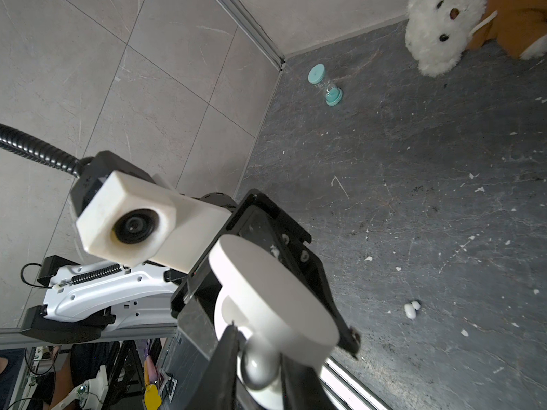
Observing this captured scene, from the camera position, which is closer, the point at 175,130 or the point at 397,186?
the point at 397,186

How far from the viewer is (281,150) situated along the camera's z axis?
0.716 m

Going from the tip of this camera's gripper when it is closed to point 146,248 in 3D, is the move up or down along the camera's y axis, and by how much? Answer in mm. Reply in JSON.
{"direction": "up", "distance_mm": 31}

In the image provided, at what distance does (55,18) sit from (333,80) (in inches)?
26.44

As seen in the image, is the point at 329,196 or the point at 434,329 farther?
the point at 329,196

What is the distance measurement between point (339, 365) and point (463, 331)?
8.14 inches

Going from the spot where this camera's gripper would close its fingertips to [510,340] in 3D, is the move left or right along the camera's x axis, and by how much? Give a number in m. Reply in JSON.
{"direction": "right", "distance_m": 0.314}

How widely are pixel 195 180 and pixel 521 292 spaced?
30.26 inches

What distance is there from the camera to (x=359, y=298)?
0.447 meters

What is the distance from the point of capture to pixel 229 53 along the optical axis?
30.09 inches

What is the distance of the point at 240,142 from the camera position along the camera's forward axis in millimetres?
862

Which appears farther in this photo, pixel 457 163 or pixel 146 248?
pixel 457 163

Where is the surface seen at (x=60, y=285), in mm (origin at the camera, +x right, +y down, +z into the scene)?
(-293, 103, 297)

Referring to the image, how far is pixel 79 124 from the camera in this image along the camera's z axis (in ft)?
1.777

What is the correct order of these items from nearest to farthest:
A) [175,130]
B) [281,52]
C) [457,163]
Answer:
[457,163] < [175,130] < [281,52]

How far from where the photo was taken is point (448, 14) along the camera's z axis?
15.46 inches

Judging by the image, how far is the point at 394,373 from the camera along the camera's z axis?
38.1cm

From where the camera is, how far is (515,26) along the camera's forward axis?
1.224 ft

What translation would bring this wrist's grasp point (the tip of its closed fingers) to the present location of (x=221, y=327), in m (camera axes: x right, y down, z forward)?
(-0.020, 0.007, 0.021)

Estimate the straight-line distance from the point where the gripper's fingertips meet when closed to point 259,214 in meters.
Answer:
0.066

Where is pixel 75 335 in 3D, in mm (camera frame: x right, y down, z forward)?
(-298, 184, 327)

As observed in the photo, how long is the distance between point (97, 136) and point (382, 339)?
0.767 m

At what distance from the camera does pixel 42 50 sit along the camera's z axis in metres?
0.476

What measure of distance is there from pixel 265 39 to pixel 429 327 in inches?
35.49

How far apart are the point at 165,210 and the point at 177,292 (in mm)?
76

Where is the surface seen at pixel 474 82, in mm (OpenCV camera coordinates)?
(351, -202, 426)

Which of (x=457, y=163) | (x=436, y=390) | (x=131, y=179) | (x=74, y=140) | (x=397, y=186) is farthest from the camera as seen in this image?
(x=74, y=140)
